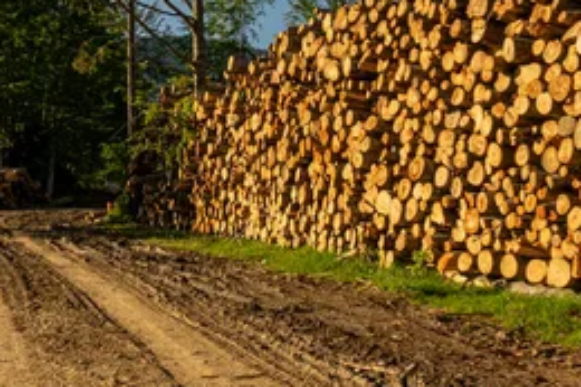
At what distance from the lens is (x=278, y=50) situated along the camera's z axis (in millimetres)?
11902

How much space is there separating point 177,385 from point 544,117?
455 centimetres

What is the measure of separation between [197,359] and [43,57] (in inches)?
1081

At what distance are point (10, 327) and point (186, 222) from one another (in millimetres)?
9807

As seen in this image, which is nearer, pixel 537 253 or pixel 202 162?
pixel 537 253

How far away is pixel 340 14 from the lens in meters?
10.1

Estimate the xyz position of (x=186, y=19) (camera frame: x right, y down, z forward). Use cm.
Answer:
(-253, -423, 1643)

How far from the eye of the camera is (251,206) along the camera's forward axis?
504 inches

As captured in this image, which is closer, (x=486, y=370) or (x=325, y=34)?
(x=486, y=370)

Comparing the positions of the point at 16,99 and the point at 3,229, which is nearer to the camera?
the point at 3,229

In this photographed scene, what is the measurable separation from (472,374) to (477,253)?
3.14 metres

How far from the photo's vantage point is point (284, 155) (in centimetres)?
1155

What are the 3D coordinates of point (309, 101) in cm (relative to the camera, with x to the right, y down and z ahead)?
(27, -142, 1069)

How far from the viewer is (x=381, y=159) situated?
368 inches

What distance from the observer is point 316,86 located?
10617mm

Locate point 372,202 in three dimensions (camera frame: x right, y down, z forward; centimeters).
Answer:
(104, 9, 938)

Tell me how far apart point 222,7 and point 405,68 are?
29.3 meters

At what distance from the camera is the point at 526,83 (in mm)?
7088

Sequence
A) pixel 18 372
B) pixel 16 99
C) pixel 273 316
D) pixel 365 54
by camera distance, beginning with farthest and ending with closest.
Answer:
1. pixel 16 99
2. pixel 365 54
3. pixel 273 316
4. pixel 18 372

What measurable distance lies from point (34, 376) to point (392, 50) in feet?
20.3

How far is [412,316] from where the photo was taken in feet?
21.9

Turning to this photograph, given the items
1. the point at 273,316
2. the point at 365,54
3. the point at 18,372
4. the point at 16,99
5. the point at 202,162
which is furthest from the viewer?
the point at 16,99

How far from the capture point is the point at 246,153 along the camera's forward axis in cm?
1290
